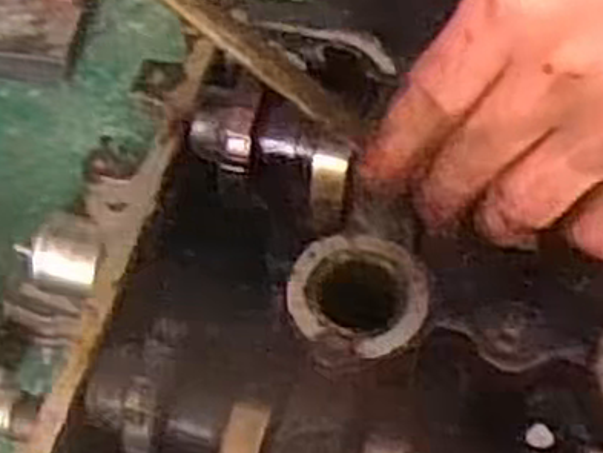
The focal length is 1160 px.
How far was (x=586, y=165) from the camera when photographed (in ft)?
0.91

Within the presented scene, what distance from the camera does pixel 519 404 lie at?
33.6 cm

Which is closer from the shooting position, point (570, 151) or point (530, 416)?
point (570, 151)

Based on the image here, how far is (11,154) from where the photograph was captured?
110.6 centimetres

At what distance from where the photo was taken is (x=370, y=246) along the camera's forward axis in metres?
0.35

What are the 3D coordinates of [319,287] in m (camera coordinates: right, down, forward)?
(0.005, 0.018, 0.347)

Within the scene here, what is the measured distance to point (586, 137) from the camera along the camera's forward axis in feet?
0.89

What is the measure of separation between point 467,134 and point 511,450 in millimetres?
96

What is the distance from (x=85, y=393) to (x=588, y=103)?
159 millimetres

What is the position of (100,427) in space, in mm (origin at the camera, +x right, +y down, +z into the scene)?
(-56, 57, 324)

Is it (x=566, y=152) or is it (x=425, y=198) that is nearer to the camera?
(x=566, y=152)

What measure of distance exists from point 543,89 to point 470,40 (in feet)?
0.07

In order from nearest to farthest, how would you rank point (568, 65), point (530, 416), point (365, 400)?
point (568, 65)
point (365, 400)
point (530, 416)

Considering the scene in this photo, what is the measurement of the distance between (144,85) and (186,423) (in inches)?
4.86

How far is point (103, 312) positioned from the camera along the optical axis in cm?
34.2

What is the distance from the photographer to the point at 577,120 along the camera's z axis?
0.884 ft

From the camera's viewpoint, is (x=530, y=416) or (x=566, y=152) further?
(x=530, y=416)

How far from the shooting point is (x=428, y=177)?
0.31 m

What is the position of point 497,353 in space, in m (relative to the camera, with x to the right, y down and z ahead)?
(0.055, 0.036, 0.336)

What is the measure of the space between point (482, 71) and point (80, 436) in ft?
0.49

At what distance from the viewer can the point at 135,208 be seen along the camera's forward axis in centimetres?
36.2

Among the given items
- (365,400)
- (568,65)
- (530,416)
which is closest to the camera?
(568,65)

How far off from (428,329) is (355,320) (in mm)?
21
